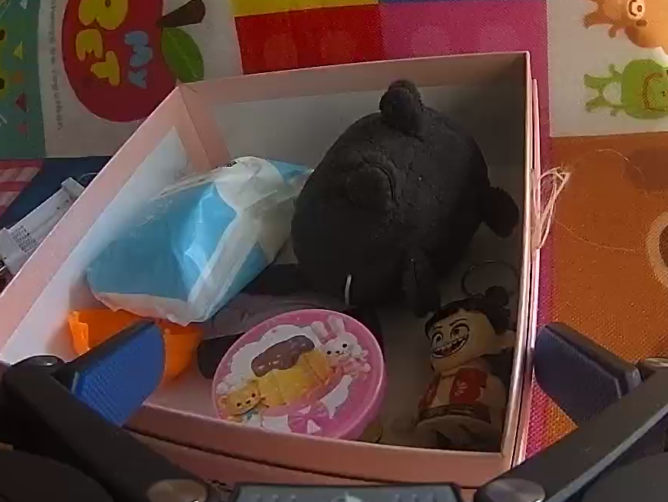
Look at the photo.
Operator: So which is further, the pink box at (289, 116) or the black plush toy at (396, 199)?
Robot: The pink box is further.
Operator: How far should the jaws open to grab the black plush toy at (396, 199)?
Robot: 0.086 m or so.
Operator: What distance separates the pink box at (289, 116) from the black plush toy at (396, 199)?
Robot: approx 0.126 m
